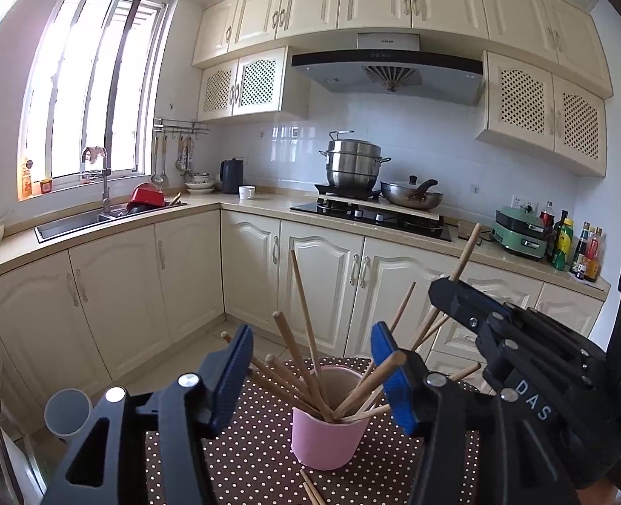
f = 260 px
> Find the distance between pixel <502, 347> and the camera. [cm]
8
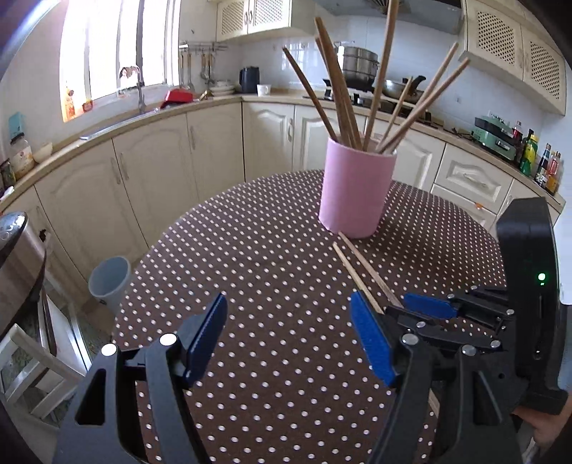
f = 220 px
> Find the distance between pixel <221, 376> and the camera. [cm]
15
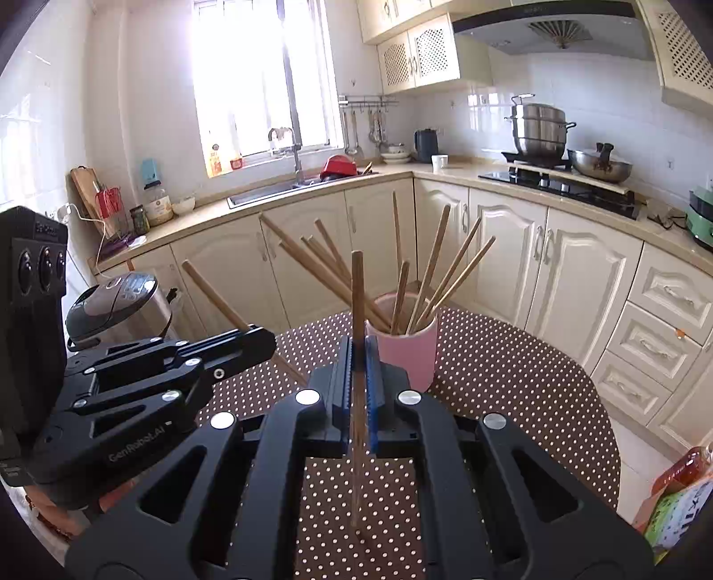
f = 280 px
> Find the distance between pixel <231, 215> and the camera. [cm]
110
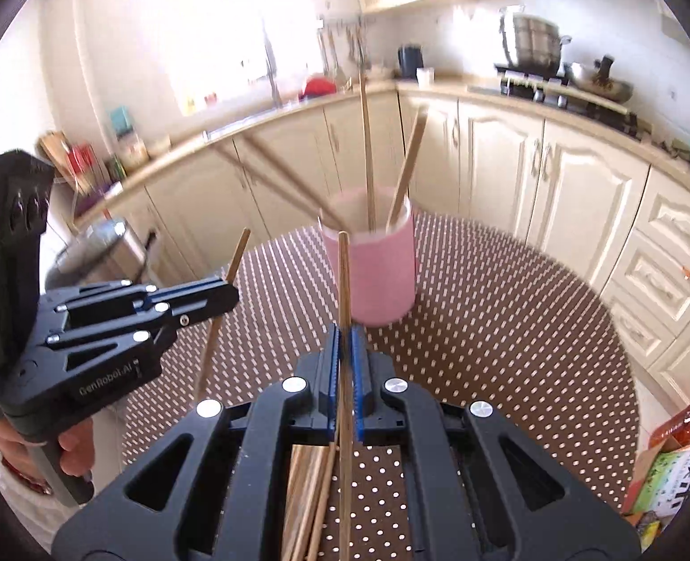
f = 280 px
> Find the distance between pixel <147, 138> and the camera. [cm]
114
